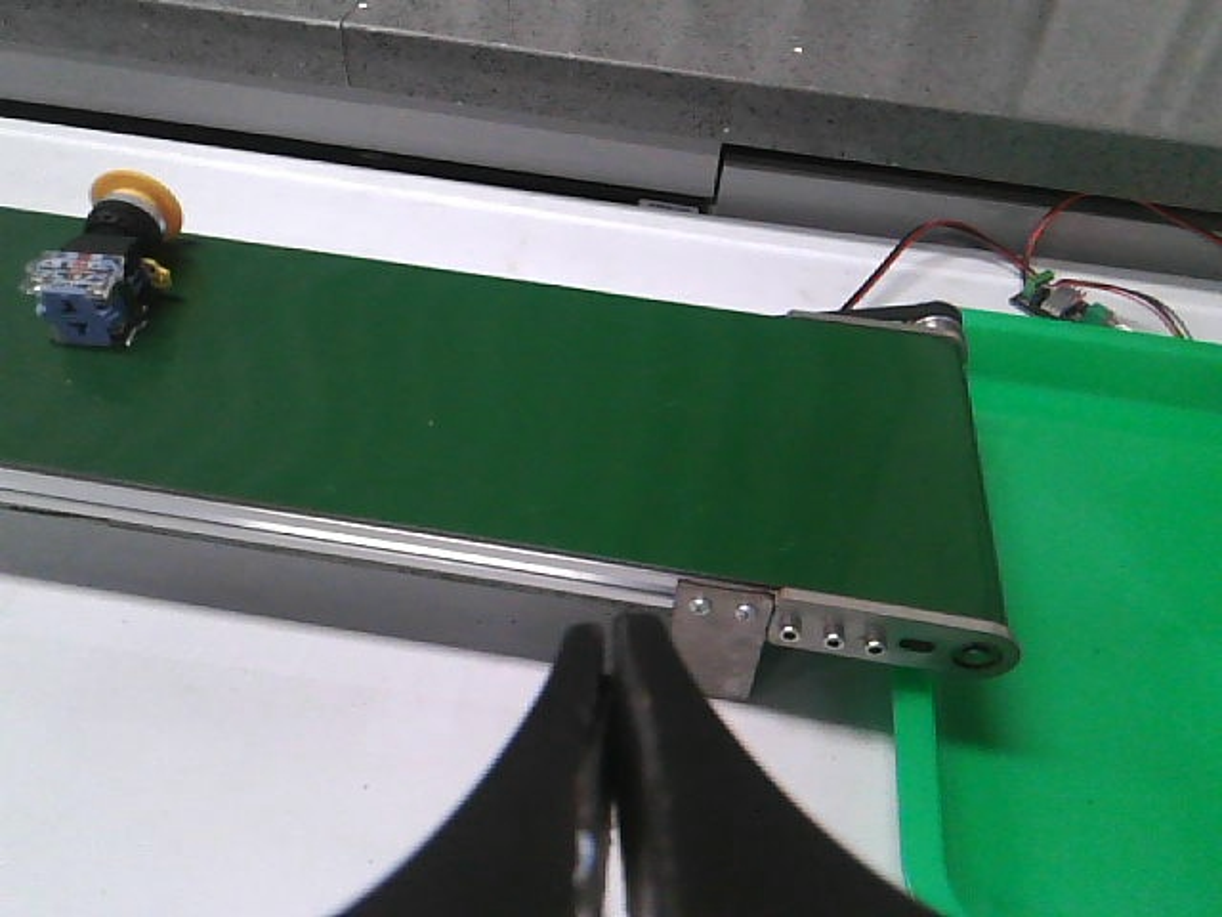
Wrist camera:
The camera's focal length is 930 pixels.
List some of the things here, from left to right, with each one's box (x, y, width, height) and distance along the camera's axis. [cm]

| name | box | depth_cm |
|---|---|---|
| dark green metal platform | [0, 239, 1001, 380] | 36.0 |
| bright green tray | [895, 315, 327, 602] | 34.0 |

